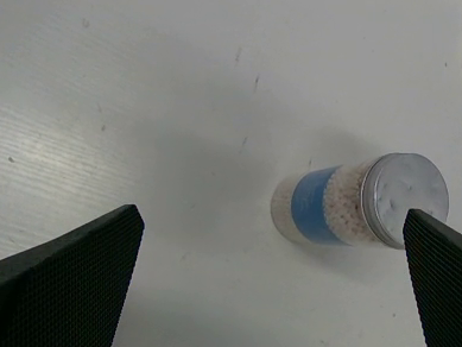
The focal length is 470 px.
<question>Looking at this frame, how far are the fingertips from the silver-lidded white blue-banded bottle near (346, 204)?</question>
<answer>0.144 m from the fingertips.</answer>
